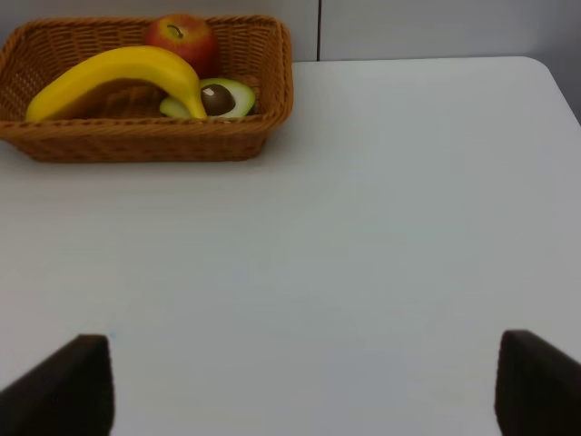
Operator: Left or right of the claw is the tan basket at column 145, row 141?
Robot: Left
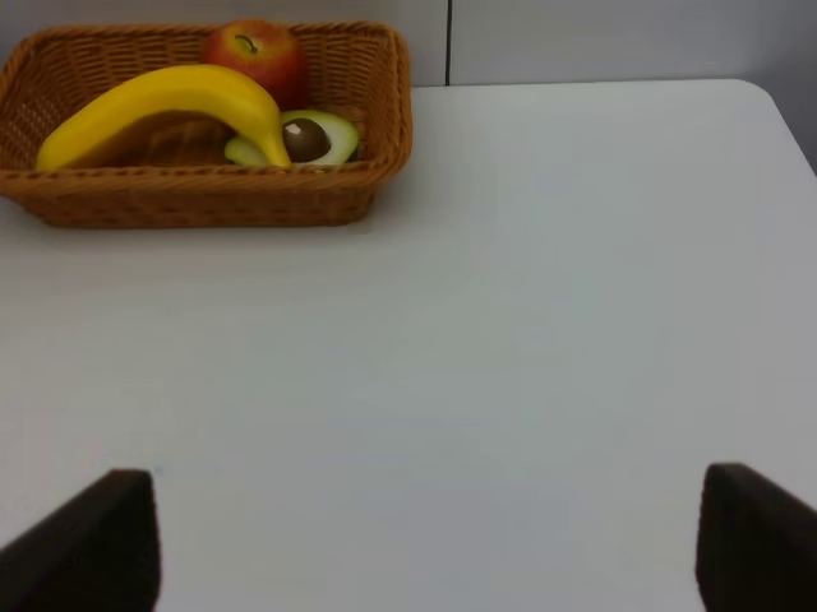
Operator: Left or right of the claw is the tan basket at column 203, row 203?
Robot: Left
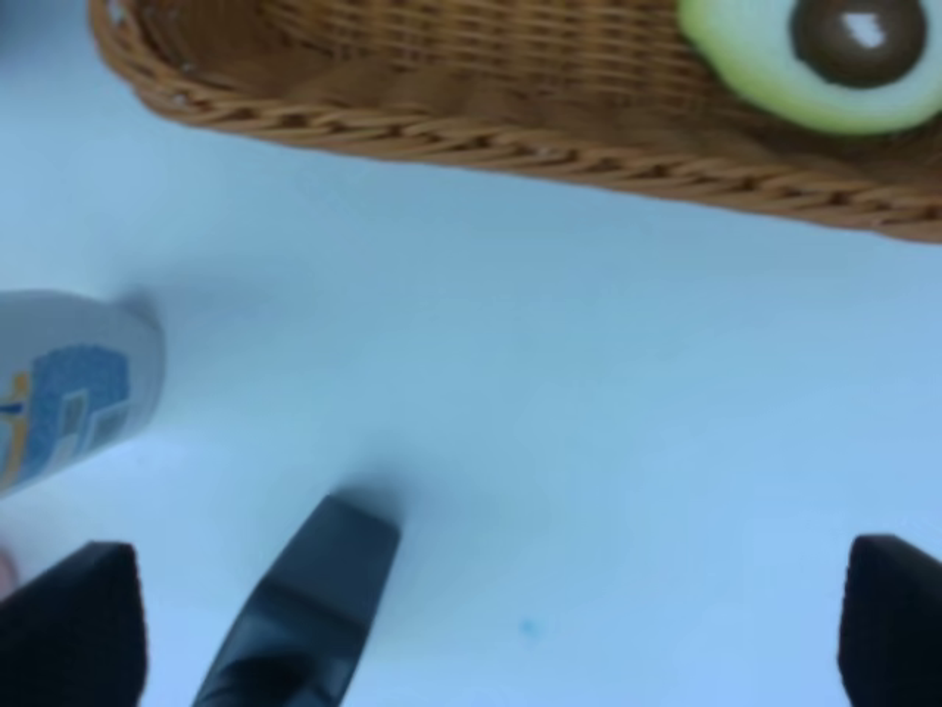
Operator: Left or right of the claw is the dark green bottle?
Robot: Left
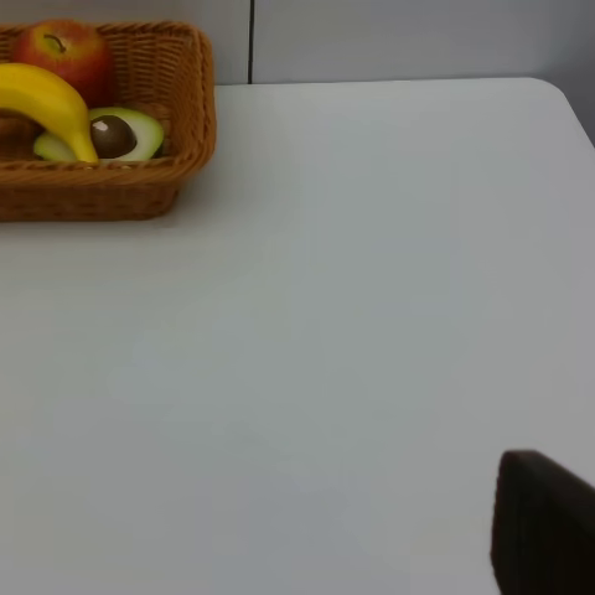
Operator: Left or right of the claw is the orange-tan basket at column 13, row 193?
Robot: Left
